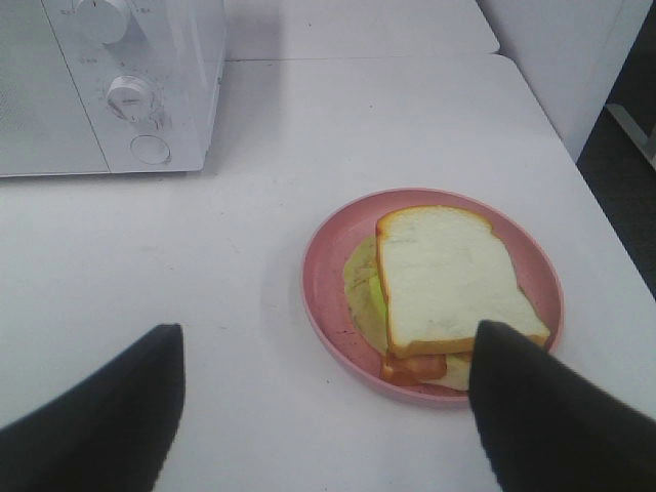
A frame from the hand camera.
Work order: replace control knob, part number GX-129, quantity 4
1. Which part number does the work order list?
The work order lists part number GX-129.
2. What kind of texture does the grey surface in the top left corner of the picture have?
A fine mesh-like texture
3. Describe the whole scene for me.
A round pink plate holding some food sits on a pale, smooth surface. A grey panel with round knobs stands at the upper left, and two dark, blurry shapes, likely gripper fingers, reach in from the bottom corners.
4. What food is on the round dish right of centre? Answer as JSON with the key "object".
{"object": "sandwich"}
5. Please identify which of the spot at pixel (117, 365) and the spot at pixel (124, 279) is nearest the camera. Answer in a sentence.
Weighing the spot at pixel (117, 365) against the spot at pixel (124, 279) for camera distance, the nearer is the spot at pixel (117, 365).
